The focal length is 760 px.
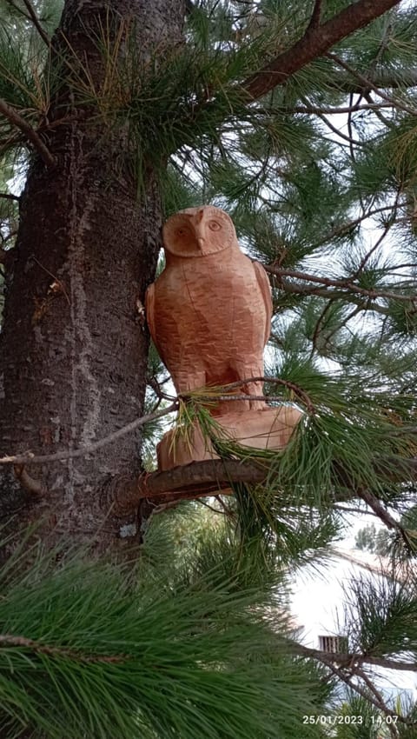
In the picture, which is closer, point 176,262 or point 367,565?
point 176,262

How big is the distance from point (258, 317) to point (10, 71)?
0.34 meters

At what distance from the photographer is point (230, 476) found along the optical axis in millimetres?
613

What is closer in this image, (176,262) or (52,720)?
(52,720)

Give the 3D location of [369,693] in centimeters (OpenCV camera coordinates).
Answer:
(23, 47, 109)

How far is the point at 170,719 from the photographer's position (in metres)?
0.41

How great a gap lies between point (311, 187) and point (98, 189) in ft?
1.69

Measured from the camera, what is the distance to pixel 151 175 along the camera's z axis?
0.84 m

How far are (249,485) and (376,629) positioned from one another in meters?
0.38

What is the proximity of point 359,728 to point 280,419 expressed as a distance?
2.45ft

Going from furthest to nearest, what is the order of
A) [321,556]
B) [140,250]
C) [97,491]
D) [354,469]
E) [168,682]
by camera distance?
[321,556] > [140,250] > [97,491] > [354,469] > [168,682]

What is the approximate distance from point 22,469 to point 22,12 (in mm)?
842

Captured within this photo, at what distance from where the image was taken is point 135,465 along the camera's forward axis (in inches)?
28.8

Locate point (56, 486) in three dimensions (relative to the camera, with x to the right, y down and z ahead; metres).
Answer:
(-0.14, 0.10, 0.67)

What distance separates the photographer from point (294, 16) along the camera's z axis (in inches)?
33.1

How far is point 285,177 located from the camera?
1.12m

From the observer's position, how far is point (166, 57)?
748 millimetres

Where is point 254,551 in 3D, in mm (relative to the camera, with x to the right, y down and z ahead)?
(45, 176, 733)

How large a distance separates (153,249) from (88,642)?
1.66ft

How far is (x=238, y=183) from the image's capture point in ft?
3.76

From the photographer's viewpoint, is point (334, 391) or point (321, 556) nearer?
point (334, 391)

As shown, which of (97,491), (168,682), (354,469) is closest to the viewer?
(168,682)

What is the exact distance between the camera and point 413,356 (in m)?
0.92
